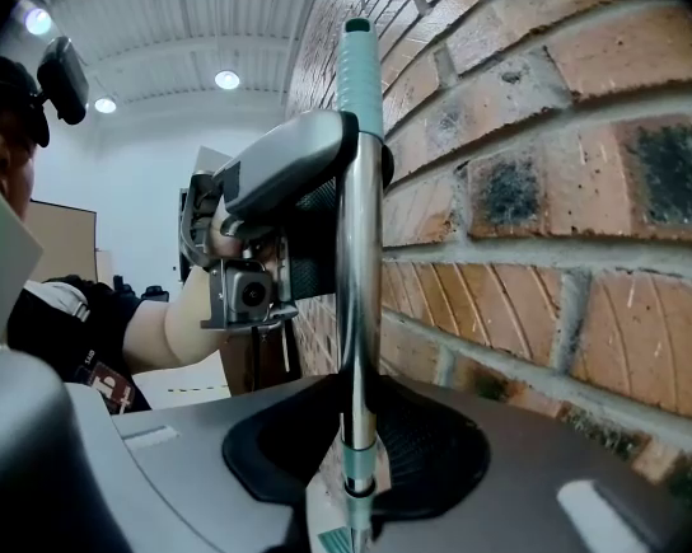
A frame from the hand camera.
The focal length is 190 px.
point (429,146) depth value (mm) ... 126
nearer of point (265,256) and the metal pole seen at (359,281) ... metal pole seen at (359,281)
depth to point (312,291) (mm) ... 150
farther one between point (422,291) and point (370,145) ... point (422,291)
